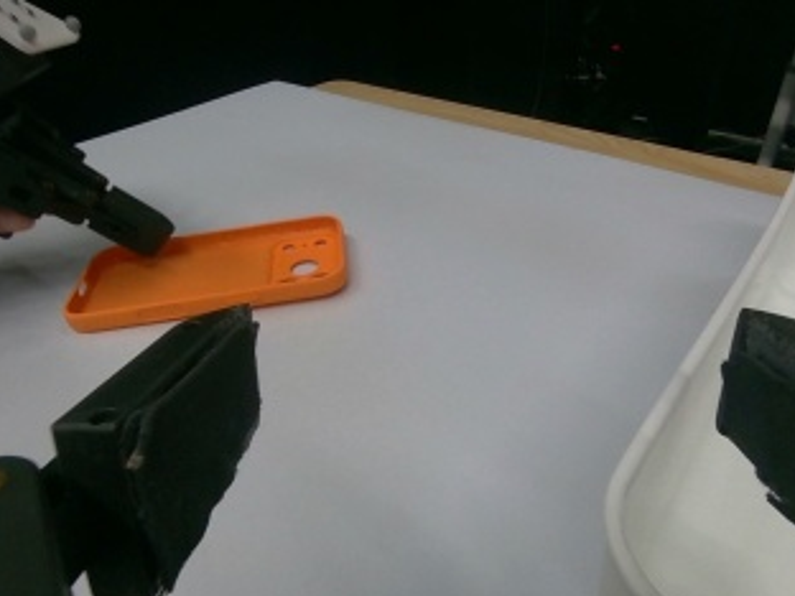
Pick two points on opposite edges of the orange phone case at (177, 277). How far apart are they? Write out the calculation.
Physical size ≈ 15.5 cm
Endpoints: (72, 294), (344, 252)
Apparent size = √((344 − 72)² + (294 − 252)²) = 275 px
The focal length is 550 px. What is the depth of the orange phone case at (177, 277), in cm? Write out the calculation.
Depth = focal length × physical size ÷ apparent size = 550 × 15.5 ÷ 275 = 31.0 cm
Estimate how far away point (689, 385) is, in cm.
12.6
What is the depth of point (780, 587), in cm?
17.4
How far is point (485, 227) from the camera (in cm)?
36.3
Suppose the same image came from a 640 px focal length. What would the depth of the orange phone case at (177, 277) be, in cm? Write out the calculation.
Depth = focal length × physical size ÷ apparent size = 640 × 15.5 ÷ 275 = 36.1 cm
